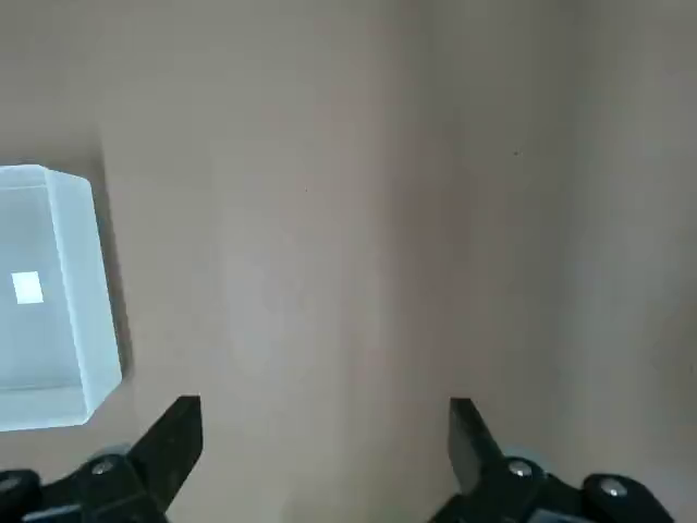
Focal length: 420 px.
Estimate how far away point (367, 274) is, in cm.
61.4
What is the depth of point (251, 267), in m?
0.608
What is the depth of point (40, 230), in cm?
58.9
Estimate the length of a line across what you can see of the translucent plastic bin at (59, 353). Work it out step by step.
Actual size ≈ 31.5 cm
Edge pixels: (60, 172), (60, 425)
Apparent size = 425 - 172 = 253 px
